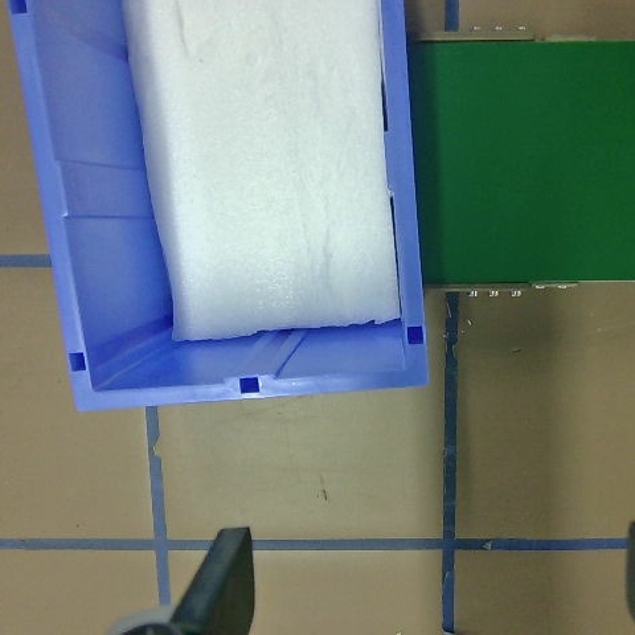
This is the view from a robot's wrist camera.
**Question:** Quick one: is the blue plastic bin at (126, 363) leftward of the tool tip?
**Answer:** yes

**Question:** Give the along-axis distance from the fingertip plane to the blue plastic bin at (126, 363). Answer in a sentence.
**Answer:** Along the gripper's pointing direction, the blue plastic bin at (126, 363) lies ahead of the fingertips by 22.0 centimetres.

